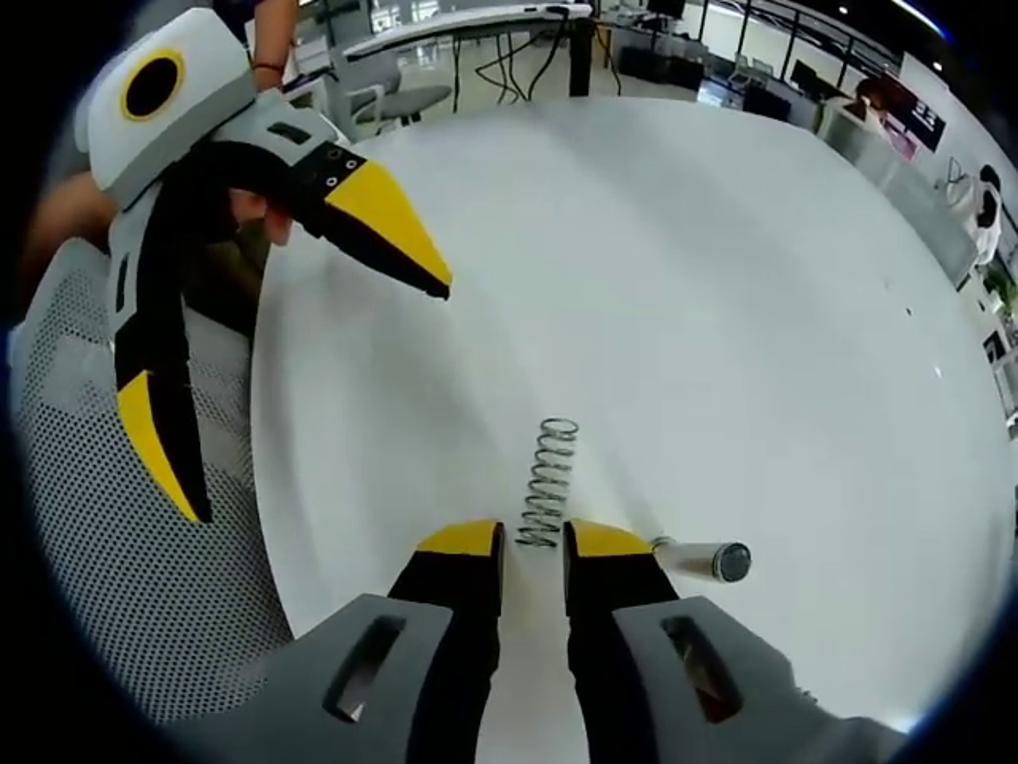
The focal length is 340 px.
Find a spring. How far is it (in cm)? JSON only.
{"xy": [549, 479], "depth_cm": 13.4}
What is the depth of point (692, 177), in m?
0.25
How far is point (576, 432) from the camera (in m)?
0.14
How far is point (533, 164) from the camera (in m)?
0.25
